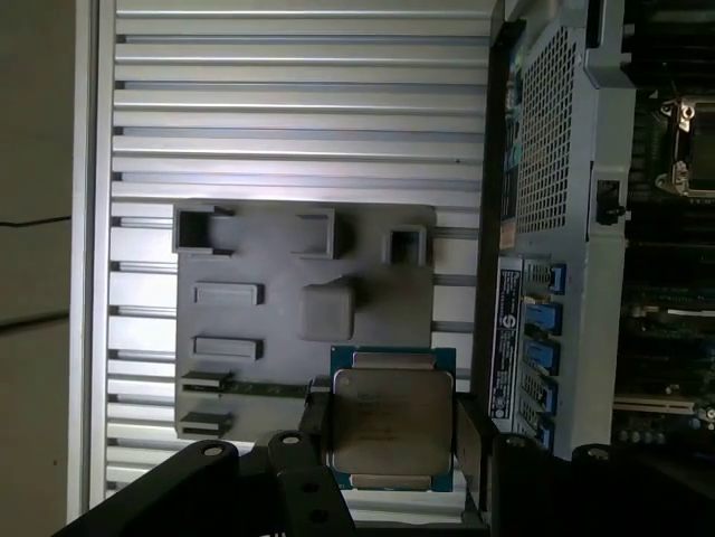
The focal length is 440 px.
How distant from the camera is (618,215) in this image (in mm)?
194

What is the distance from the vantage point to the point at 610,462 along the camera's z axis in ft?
0.34

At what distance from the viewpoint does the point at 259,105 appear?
377 millimetres

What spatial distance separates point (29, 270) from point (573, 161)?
4.880 ft

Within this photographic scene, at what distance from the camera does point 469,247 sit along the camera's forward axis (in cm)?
36.8

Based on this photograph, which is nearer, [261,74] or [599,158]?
[599,158]

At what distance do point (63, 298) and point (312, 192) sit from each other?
3.972 feet

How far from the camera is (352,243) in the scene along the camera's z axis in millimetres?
369

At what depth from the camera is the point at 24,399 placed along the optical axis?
1.28 metres

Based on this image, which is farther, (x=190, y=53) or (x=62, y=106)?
(x=62, y=106)

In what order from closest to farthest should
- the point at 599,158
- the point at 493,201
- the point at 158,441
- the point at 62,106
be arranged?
the point at 599,158 < the point at 493,201 < the point at 158,441 < the point at 62,106

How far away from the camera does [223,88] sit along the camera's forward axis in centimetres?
37.9

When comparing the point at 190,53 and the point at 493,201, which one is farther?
the point at 190,53

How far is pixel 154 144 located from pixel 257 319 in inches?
7.01

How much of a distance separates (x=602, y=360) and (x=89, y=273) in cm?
40.7

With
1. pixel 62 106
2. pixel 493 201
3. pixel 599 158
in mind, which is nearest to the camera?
pixel 599 158

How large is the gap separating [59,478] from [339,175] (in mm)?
1447

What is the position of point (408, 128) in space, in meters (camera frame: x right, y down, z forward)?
(0.042, -0.121, 0.368)

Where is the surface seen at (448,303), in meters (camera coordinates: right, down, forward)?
(0.076, 0.025, 0.371)

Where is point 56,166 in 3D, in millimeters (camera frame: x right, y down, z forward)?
(-865, -308, 1252)

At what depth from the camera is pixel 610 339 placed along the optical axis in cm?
19.5

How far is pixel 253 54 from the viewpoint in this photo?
0.38 meters

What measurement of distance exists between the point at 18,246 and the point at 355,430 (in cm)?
148.1
